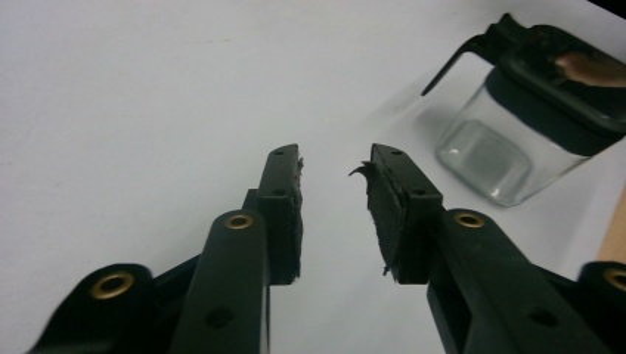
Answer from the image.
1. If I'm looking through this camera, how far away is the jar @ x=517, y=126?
The distance from the camera to the jar @ x=517, y=126 is 189 mm.
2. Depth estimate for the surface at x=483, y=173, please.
Judging by eye, the surface at x=483, y=173 is 232 mm from the camera.
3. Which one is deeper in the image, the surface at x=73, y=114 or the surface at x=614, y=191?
In this photo, of the surface at x=614, y=191 and the surface at x=73, y=114, the more distant one is the surface at x=614, y=191.
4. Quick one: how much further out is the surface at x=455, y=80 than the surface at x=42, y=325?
Relative to the camera, the surface at x=455, y=80 is deeper than the surface at x=42, y=325 by 158 mm.
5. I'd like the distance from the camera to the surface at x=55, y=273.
From the viewpoint of this photo, the surface at x=55, y=273 is 156 mm away.
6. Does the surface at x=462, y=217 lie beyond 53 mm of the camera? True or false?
true
